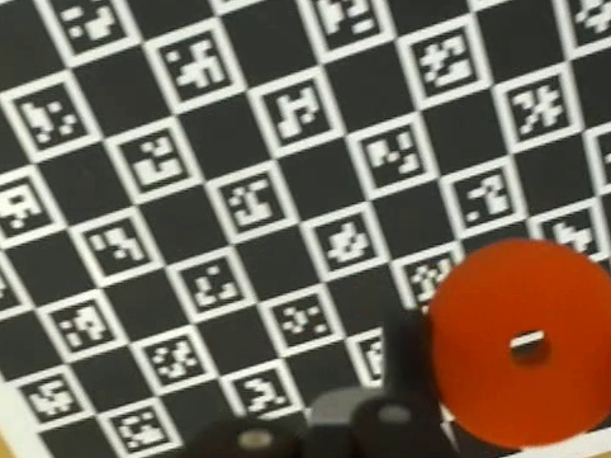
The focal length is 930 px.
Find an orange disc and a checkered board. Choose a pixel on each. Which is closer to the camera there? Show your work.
Orange disc: at (530, 316), depth: about 15.4 cm
Checkered board: at (592, 18), depth: about 23.4 cm
Compare the depths: 15.4 < 23.4
Answer: orange disc
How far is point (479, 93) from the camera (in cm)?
24.1
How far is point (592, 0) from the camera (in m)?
0.232
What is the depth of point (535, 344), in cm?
16.0
